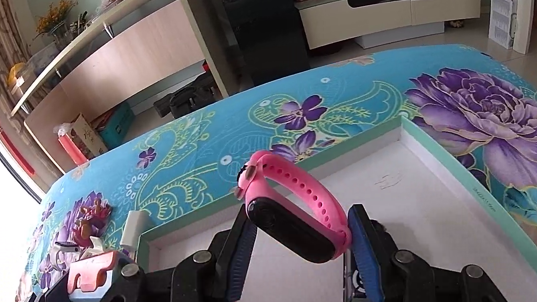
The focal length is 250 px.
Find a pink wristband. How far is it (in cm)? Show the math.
Position in the image: (329, 221)
Endpoints: (244, 168), (350, 234)
Size in pixels = √((350 − 244)² + (234 − 168)²) = 125 px
Actual size ≈ 5.5 cm
Depth = focal length × actual size / size in pixels = 250 × 5.5 / 125 = 11.0 cm
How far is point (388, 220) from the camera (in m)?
0.185
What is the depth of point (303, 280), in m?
0.169
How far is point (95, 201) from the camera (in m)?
0.269
